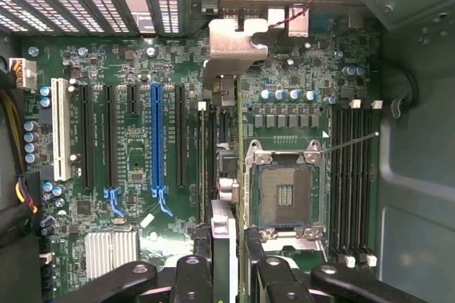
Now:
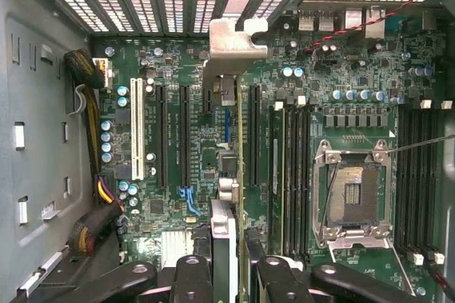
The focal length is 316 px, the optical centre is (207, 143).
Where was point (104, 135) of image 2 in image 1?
[27, 136]
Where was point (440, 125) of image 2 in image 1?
[374, 126]
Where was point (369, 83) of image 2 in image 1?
[300, 82]
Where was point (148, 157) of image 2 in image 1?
[71, 158]
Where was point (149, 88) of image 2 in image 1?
[71, 88]
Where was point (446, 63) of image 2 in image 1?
[376, 62]
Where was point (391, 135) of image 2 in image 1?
[324, 135]
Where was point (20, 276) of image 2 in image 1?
out of view
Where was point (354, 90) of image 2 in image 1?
[285, 90]
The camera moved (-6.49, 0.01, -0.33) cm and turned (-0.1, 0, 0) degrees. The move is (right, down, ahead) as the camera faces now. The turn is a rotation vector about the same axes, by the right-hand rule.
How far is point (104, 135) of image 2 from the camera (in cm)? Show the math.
In image 1: (27, 136)
Lens distortion: small
Without the rotation = (27, 136) rotated by (0.1, 0, 0) degrees = (27, 135)
Disparity in x = 27 - 104 = -77 px
Pixels from centre = 27 - 207 = -180 px
Depth = (focal length × move right - pixels from centre × move ahead) / disparity = (316 × (-6.49) - (-180) × (-0.33)) / (-77) = (-2050.84 - 59.4) / (-77) = -2110.24 / (-77) = 27.4 cm
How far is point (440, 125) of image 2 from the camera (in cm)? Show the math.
In image 1: (374, 126)
Lens distortion: small
Without the rotation = (374, 126) rotated by (0.1, 0, 0) degrees = (374, 125)
Disparity in x = 374 - 440 = -66 px
Pixels from centre = 374 - 207 = 167 px
Depth = (focal length × move right - pixels from centre × move ahead) / disparity = (316 × (-6.49) - 167 × (-0.33)) / (-66) = (-2050.84 - (-55.11)) / (-66) = -1995.73 / (-66) = 30.2 cm
